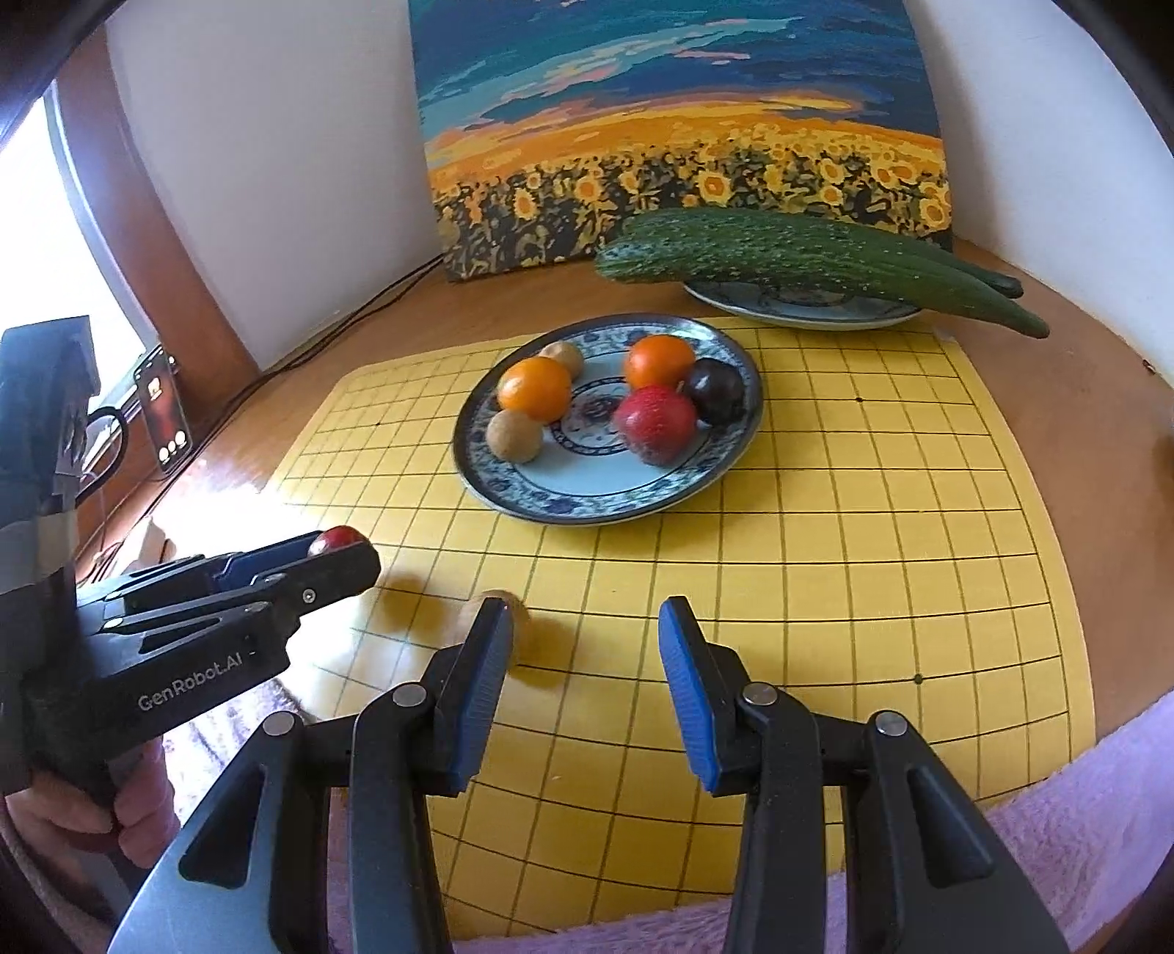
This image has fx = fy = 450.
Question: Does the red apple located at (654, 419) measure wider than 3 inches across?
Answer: no

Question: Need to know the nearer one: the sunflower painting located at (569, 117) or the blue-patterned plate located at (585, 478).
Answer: the blue-patterned plate

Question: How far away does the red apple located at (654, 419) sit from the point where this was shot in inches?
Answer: 6.6 inches

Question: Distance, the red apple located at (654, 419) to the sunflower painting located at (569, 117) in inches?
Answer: 13.3 inches

